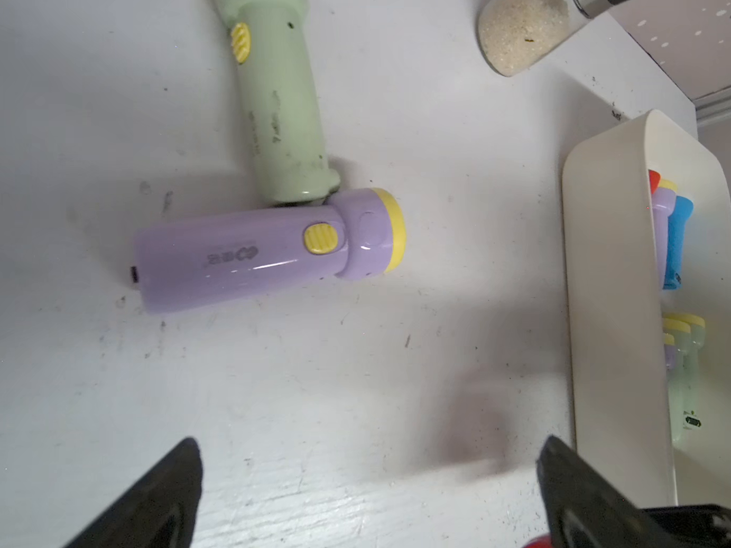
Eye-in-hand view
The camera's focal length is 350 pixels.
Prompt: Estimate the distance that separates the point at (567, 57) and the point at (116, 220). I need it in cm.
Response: 46.3 centimeters

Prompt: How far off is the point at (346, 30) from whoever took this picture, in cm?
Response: 22.5 centimeters

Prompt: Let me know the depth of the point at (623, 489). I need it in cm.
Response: 29.5 centimeters

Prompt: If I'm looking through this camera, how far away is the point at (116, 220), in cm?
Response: 15.4 centimeters

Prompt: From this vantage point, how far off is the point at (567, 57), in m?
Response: 0.390 meters

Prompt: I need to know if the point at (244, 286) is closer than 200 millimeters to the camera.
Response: yes

